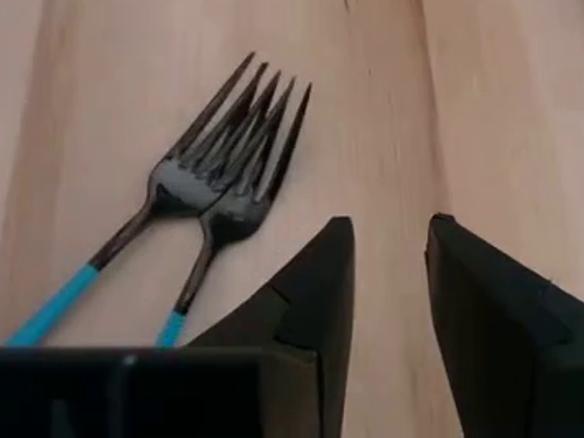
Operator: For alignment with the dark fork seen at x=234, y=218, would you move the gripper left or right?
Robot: Left.
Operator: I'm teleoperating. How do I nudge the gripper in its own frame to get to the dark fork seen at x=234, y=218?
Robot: 4.5 cm to the left, 2.3 cm down, 5.1 cm forward.
